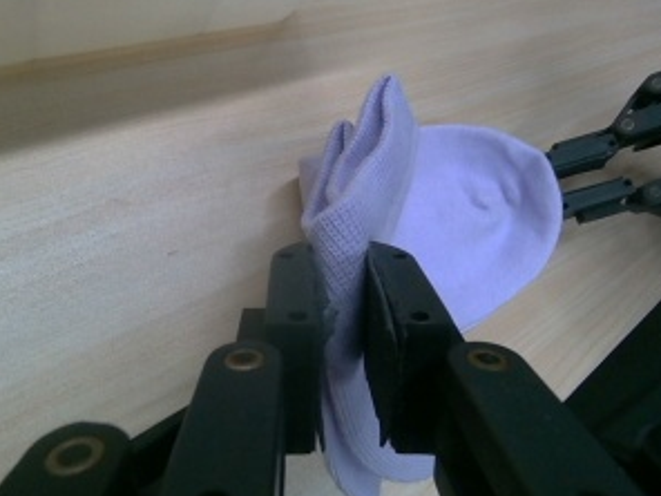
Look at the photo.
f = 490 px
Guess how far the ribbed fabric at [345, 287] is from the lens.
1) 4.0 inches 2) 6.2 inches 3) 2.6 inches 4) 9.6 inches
1) 4.0 inches
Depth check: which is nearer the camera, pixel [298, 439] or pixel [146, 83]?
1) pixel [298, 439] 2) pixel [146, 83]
1) pixel [298, 439]
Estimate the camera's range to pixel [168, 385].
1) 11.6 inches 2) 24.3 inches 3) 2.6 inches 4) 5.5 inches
4) 5.5 inches
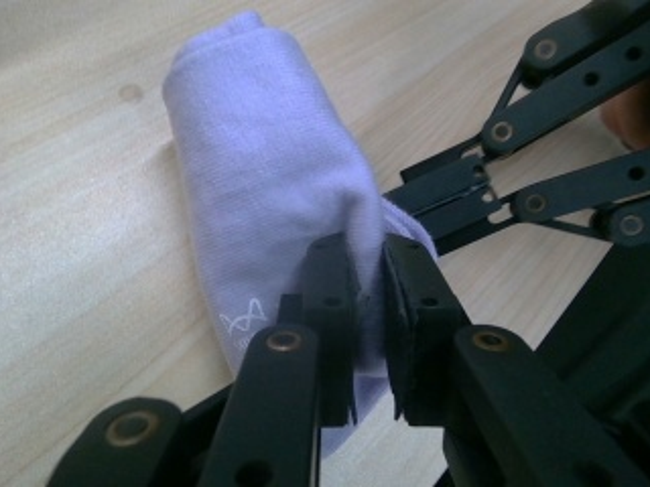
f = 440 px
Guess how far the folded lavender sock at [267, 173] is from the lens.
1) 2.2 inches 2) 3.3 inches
2) 3.3 inches
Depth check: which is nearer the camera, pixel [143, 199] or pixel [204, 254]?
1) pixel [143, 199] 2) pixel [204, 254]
2) pixel [204, 254]
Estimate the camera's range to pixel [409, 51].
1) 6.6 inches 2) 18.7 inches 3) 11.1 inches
1) 6.6 inches
